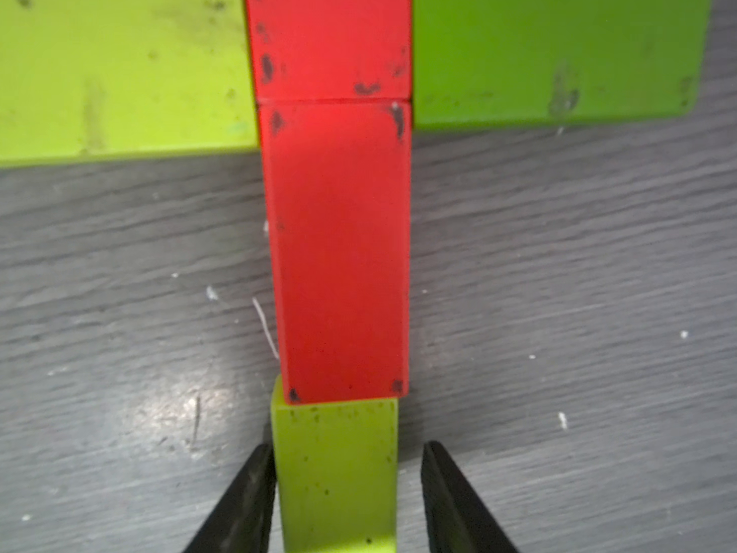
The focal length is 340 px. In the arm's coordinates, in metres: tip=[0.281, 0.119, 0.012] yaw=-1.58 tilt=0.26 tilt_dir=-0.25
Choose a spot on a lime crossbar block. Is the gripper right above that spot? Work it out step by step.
Lime crossbar block: pixel (334, 442)
Where the gripper would land: (357, 458)
Error right in the image ≈ -0.006 m
Error up in the image ≈ 0.016 m
Image right, in the arm's axes = (cos(yaw), sin(yaw)) = (cos(-1.58), sin(-1.58)) = (-0.009, -1.000)
Image up, in the arm's axes = (-sin(yaw), cos(yaw)) = (1.000, -0.009)
Move = error right × image right + error up × image up = -0.006 × (-0.009, -1.000) + 0.016 × (1.000, -0.009) = (0.016, 0.006) m
New position = tip + move = (0.281, 0.119) + (0.016, 0.006) = (0.297, 0.125) m
Distance to move = √(0.016² + 0.006²) = 0.017 m
Lined up (within 0.02 m)? 0.017 < 0.02, so yes
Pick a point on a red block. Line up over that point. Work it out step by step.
Red block: pixel (334, 148)
Where the gripper would land: (357, 458)
Error right in the image ≈ -0.006 m
Error up in the image ≈ 0.077 m
Image right, in the arm's axes = (cos(yaw), sin(yaw)) = (cos(-1.58), sin(-1.58)) = (-0.009, -1.000)
Image up, in the arm's axes = (-sin(yaw), cos(yaw)) = (1.000, -0.009)
Move = error right × image right + error up × image up = -0.006 × (-0.009, -1.000) + 0.077 × (1.000, -0.009) = (0.077, 0.005) m
New position = tip + move = (0.281, 0.119) + (0.077, 0.005) = (0.358, 0.124) m
Distance to move = √(0.077² + 0.005²) = 0.077 m
Lined up before the move (within 0.02 m)? 0.077 ≥ 0.02, so no
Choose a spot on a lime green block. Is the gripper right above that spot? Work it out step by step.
Lime green block: pixel (52, 60)
Where the gripper would land: (357, 458)
Error right in the image ≈ -0.055 m
Error up in the image ≈ 0.090 m
Image right, in the arm's axes = (cos(yaw), sin(yaw)) = (cos(-1.58), sin(-1.58)) = (-0.009, -1.000)
Image up, in the arm's axes = (-sin(yaw), cos(yaw)) = (1.000, -0.009)
Move = error right × image right + error up × image up = -0.055 × (-0.009, -1.000) + 0.090 × (1.000, -0.009) = (0.090, 0.054) m
New position = tip + move = (0.281, 0.119) + (0.090, 0.054) = (0.371, 0.173) m
Distance to move = √(0.090² + 0.054²) = 0.105 m
Lined up (within 0.02 m)? 0.105 ≥ 0.02, so no
